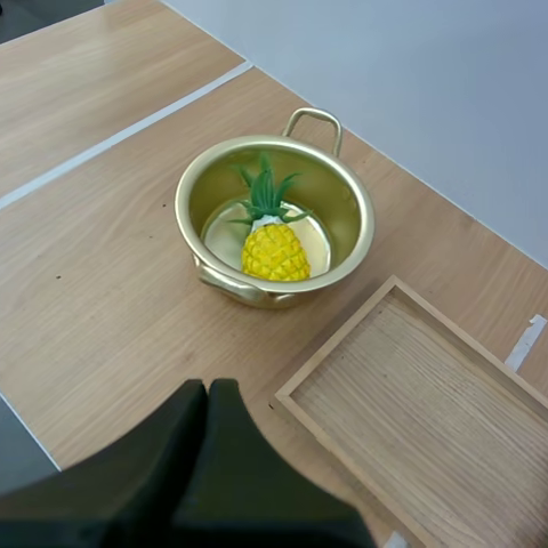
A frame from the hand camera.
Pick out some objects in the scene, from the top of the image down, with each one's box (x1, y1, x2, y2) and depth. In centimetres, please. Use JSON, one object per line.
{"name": "gold metal pot", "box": [175, 107, 374, 308], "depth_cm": 41.6}
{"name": "yellow toy pineapple", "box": [235, 155, 311, 281], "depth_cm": 36.0}

